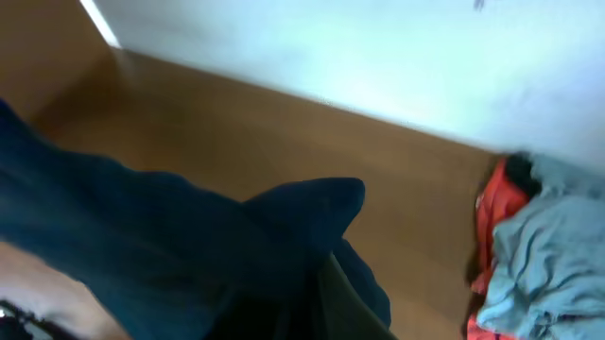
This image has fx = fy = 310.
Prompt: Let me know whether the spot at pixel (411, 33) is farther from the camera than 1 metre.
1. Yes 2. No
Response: 2

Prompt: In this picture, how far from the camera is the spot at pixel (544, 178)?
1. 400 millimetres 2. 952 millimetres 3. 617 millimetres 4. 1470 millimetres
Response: 3

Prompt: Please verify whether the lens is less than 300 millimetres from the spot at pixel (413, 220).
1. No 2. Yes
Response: 1

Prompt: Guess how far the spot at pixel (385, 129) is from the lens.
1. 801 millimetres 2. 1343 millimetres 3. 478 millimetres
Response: 1

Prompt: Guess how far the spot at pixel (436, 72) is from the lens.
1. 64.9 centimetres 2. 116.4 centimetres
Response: 1

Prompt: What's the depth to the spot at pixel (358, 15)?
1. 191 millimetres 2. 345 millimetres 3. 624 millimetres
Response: 3

